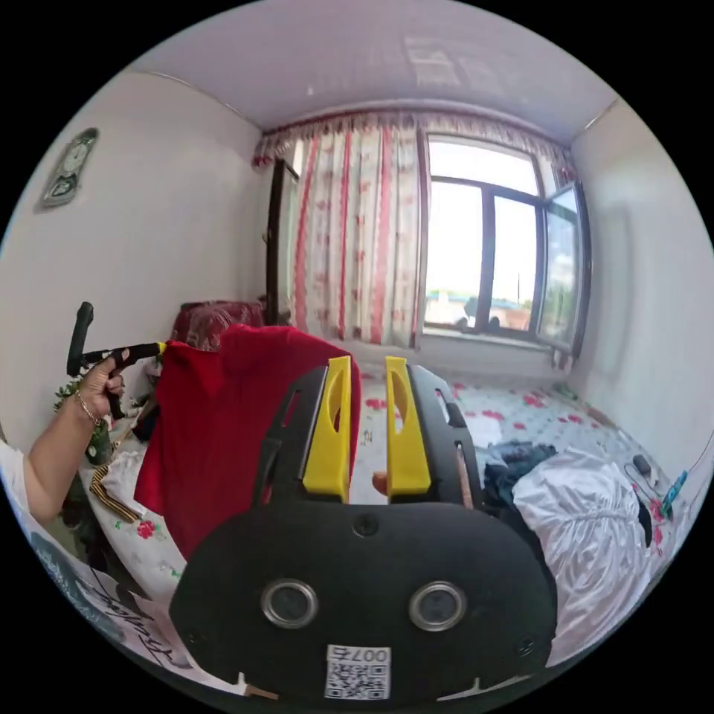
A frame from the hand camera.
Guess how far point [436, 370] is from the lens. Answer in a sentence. The depth at point [436, 370] is 192.8 cm.
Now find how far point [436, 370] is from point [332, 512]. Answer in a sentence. Point [332, 512] and point [436, 370] sit about 202.9 cm from each other.
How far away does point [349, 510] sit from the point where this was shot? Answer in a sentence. Point [349, 510] lies at roughly 4.7 cm from the camera.
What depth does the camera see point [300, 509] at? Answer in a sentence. The range from the camera to point [300, 509] is 4.7 cm.
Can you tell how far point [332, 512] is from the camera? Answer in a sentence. The estimated depth of point [332, 512] from the camera is 4.7 cm.
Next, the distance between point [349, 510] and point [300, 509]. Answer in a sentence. The direct distance between point [349, 510] and point [300, 509] works out to 1.3 cm.
